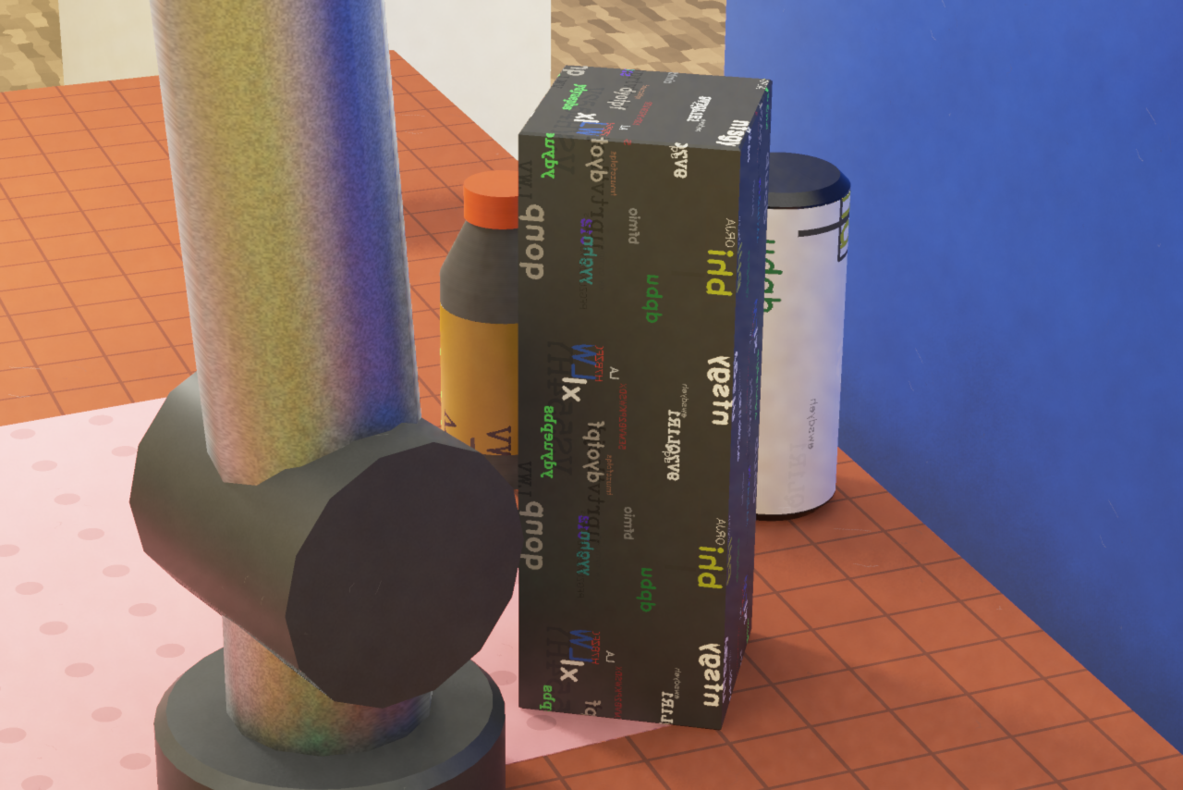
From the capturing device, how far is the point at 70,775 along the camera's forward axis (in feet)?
2.985

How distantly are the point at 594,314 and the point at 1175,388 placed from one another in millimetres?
497

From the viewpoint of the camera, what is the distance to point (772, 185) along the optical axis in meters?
1.034

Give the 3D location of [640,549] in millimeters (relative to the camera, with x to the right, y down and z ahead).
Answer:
(16, 50, 917)

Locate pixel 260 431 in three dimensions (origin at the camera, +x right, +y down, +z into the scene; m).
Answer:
(-0.096, 0.011, 0.812)

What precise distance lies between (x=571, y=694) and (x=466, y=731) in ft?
0.265

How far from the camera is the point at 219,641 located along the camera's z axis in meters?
0.991

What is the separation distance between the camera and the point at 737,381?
89.7 cm

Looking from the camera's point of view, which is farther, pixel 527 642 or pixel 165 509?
pixel 527 642

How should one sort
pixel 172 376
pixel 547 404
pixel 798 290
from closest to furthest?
1. pixel 547 404
2. pixel 798 290
3. pixel 172 376

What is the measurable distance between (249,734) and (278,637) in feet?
0.205

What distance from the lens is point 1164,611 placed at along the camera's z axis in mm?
1341

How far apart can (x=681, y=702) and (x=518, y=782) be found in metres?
0.065

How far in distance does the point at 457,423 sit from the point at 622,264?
0.236 m

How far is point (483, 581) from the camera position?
0.846 metres

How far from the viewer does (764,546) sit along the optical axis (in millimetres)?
1063

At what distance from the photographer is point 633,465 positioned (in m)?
0.905

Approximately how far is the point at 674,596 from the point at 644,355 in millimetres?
86

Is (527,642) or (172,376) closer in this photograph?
(527,642)

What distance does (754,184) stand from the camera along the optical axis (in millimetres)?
896

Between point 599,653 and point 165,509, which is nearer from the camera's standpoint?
point 165,509

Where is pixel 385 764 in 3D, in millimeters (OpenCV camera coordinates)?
(-62, 112, 852)

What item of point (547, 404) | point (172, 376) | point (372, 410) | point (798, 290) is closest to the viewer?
point (372, 410)
